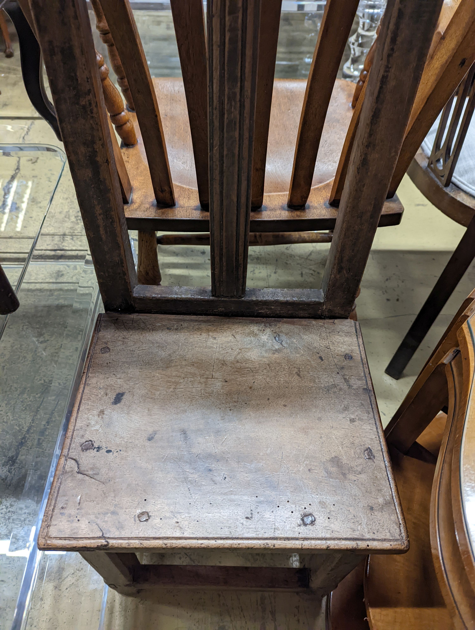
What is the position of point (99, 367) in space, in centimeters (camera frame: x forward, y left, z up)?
(80, 24, -9)

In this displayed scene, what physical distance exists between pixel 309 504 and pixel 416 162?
884 mm

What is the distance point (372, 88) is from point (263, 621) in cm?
108

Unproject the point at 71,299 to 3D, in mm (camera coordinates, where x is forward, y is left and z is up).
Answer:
(1333, 471, 43)

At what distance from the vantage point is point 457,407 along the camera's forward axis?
61cm

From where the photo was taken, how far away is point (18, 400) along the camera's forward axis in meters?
1.08

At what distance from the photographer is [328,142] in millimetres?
1210

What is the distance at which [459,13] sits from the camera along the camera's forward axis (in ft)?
2.32

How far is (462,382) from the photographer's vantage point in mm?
620

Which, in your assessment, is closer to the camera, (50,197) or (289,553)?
(289,553)

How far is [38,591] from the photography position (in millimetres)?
1072

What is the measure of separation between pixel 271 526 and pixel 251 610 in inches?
22.1

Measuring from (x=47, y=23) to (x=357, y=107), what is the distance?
547 mm

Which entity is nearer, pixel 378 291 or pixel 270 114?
pixel 270 114

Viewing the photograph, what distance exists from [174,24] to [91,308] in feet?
2.76

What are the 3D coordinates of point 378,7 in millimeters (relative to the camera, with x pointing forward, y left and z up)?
(2311, -695, 1516)

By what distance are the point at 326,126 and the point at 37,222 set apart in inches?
32.8

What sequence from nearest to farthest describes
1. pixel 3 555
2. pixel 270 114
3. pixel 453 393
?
pixel 453 393
pixel 3 555
pixel 270 114

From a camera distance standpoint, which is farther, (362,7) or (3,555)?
(362,7)

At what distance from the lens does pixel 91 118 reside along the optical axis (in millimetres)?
631

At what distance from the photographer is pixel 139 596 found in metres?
1.07

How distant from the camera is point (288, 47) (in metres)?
2.52

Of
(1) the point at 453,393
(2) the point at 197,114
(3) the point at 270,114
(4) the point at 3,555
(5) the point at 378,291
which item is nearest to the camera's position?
(1) the point at 453,393
